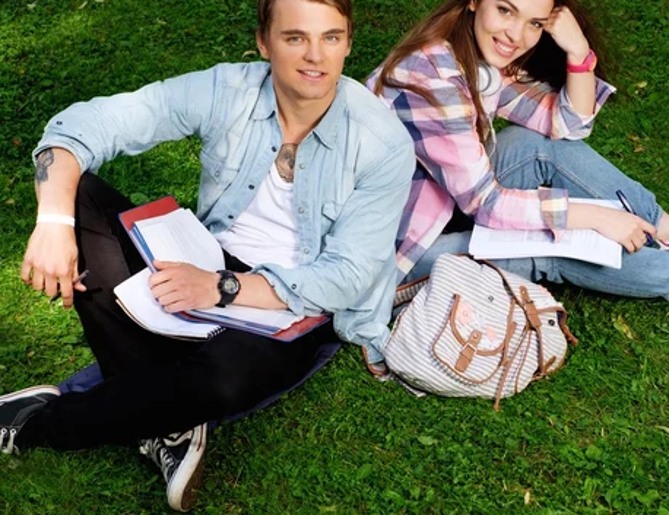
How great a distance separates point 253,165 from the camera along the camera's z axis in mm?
3848

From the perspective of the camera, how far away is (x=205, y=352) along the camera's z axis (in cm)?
359

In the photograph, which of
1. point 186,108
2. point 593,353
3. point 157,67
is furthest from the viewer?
point 157,67

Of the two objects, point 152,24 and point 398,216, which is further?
point 152,24

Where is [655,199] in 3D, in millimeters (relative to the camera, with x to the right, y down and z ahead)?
(1569, -286, 4949)

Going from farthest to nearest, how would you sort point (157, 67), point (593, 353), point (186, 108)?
point (157, 67) → point (593, 353) → point (186, 108)

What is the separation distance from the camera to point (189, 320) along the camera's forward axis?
3645 mm

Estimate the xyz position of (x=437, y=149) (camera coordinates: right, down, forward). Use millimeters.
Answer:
(421, -442, 4148)

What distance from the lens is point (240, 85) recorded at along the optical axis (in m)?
3.79

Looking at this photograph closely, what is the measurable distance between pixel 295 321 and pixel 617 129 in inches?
109

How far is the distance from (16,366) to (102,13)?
2836mm

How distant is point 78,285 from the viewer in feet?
11.9

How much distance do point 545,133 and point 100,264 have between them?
2095 millimetres

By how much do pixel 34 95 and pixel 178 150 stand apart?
100cm

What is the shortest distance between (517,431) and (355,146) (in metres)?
1.33

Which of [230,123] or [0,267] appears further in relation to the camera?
[0,267]

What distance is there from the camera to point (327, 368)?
4.35m

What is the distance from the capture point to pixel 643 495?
3.83 m

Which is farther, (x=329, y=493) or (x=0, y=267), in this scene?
(x=0, y=267)

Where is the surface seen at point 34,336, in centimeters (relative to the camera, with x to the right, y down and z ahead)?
(-131, 34, 447)

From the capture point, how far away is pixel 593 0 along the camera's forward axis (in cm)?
651

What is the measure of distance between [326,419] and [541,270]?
3.82 ft

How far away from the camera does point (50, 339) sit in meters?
4.46
